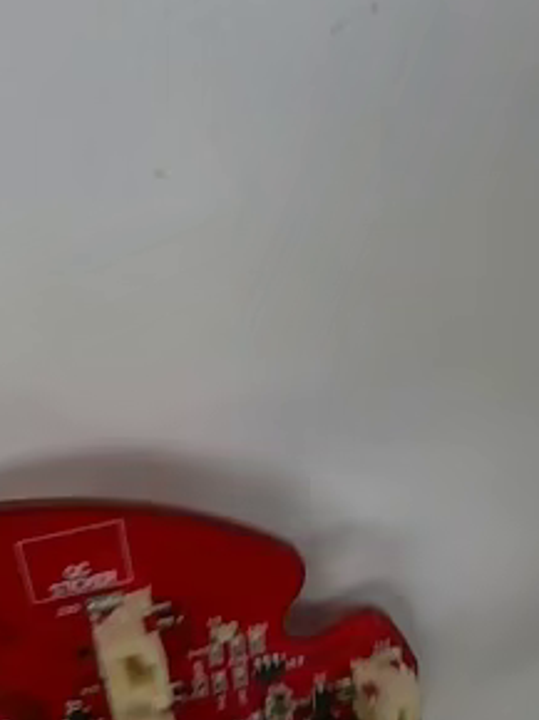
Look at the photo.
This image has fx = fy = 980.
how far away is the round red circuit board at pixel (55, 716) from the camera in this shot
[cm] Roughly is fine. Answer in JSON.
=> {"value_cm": 10}
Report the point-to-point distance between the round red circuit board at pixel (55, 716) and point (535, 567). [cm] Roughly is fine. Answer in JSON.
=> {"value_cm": 6}
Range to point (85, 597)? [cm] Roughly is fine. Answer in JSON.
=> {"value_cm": 9}
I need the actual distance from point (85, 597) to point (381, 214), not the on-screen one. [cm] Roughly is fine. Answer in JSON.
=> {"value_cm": 5}
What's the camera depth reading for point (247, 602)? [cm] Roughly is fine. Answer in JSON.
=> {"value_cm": 10}
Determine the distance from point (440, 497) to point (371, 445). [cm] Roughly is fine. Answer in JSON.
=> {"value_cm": 1}
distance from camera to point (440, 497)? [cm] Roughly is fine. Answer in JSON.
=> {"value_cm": 11}
